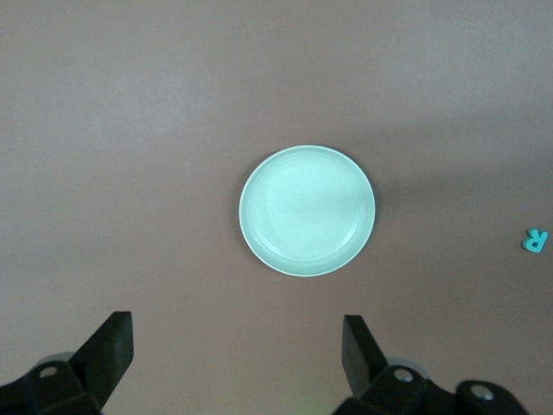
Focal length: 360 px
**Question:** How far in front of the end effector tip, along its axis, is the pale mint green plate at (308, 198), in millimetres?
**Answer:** 382 mm.

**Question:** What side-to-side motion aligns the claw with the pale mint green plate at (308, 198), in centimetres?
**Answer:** 8.1 cm to the right.

